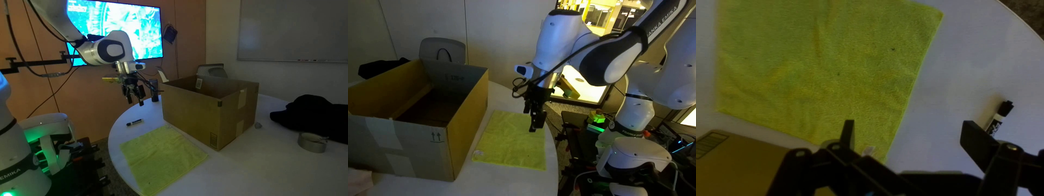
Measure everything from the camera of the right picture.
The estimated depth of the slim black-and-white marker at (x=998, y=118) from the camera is 37.9 centimetres.
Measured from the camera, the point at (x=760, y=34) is 35.6 centimetres away.
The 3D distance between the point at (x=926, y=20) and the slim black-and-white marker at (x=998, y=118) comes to 23.0 centimetres.
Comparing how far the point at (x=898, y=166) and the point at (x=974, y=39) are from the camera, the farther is the point at (x=898, y=166).
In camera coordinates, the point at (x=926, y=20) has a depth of 32.7 centimetres.
